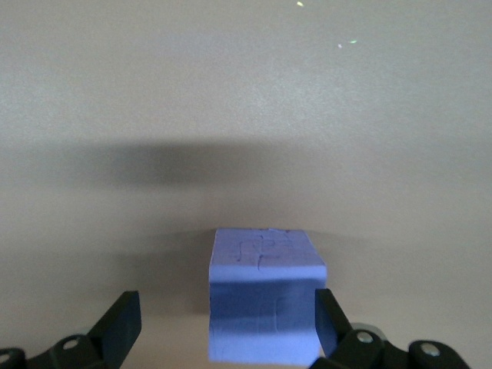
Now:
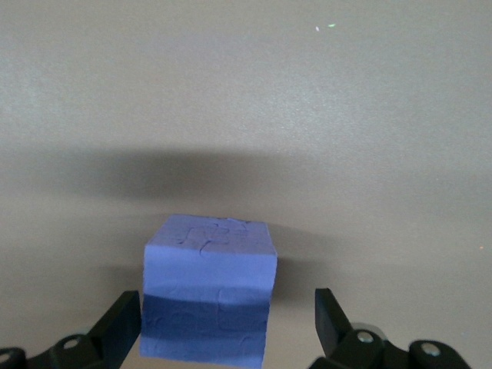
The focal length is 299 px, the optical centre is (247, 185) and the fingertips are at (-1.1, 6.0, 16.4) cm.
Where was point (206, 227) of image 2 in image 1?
[253, 241]
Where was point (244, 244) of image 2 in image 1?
[293, 256]
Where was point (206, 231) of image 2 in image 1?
[255, 244]
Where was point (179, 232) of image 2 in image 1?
[232, 248]
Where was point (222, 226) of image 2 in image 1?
[267, 237]
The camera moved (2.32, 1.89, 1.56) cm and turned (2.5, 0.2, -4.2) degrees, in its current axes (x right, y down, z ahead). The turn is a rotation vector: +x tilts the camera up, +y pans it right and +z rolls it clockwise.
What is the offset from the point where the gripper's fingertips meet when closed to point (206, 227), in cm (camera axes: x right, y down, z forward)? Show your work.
In image 1: (253, 241)
Lens distortion: small
Corrected for the turn = (253, 241) rotated by (-2.5, -0.2, 4.2) degrees = (247, 255)
Disparity in x = 247 - 206 = 41 px
Pixels from centre = 247 - 247 = 0 px
Depth = (focal length · move right - pixels from centre · move ahead) / disparity = (299 · 2.32 - 0 · 1.56) / 41 = (693.68 - 0) / 41 = 693.68 / 41 = 16.9 cm
Right of the camera = (x - centre x) · depth / focal length = (206 - 247) · 16.9 / 299 = -2.3 cm
Down from the camera = (y - centre y) · depth / focal length = (227 - 185) · 16.9 / 299 = 2.4 cm
From the fingertips = (right, down, depth) - fingertips = (-2.3, 2.4, 16.9) - (-1.1, 6.0, 16.4) = (-1.2, -3.6, 0.5) cm
Between the fingers? no
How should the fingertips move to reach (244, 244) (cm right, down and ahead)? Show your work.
In image 1: (293, 256)
Lens distortion: small
Corrected for the turn = (293, 256) rotated by (-2.5, -0.2, 4.2) degrees = (287, 273)
Disparity in x = 287 - 244 = 43 px
Pixels from centre = 287 - 247 = 40 px
Depth = (focal length · move right - pixels from centre · move ahead) / disparity = (299 · 2.32 - 40 · 1.56) / 43 = (693.68 - 62.4) / 43 = 631.28 / 43 = 14.7 cm
Right of the camera = (x - centre x) · depth / focal length = (244 - 247) · 14.7 / 299 = -0.1 cm
Down from the camera = (y - centre y) · depth / focal length = (244 - 185) · 14.7 / 299 = 2.9 cm
From the fingertips = (right, down, depth) - fingertips = (-0.1, 2.9, 14.7) - (-1.1, 6.0, 16.4) = (1.0, -3.1, -1.7) cm
Between the fingers? no
